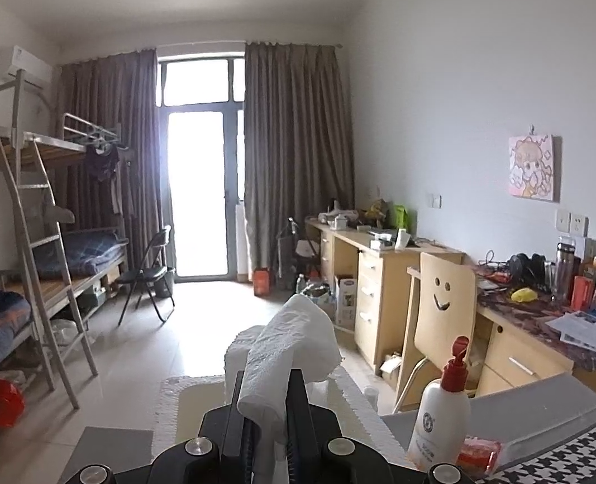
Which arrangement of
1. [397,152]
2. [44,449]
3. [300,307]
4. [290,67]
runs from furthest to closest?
[290,67] > [397,152] > [44,449] > [300,307]

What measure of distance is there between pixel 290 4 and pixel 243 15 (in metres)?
0.536

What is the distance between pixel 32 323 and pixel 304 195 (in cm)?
294.9

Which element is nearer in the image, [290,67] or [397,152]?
[397,152]

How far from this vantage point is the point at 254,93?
11.513 ft

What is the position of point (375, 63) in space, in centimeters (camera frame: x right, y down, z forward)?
(76.7, -175.1, 297.2)

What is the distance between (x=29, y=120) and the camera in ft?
8.635

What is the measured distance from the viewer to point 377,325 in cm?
188.0

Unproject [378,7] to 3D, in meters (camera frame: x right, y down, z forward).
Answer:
(0.807, -2.259, 2.662)

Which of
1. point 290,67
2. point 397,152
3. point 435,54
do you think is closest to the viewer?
point 435,54

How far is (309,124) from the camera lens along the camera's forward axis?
3.679 metres

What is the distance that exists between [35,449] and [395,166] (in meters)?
3.120

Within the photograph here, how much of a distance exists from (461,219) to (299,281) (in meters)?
1.493

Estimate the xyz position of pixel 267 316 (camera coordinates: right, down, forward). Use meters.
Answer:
(-0.257, 0.624, 2.846)

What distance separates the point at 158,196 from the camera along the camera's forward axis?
11.333 feet

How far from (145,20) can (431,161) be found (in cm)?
327.1

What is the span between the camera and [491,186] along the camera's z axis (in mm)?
1662

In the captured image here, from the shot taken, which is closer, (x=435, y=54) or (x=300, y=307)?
(x=300, y=307)

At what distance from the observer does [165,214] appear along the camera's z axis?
11.714ft

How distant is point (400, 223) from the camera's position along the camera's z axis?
102.19 inches

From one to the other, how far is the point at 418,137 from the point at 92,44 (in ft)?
11.955

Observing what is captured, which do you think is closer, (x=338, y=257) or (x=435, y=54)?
(x=435, y=54)

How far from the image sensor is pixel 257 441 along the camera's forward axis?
86 millimetres
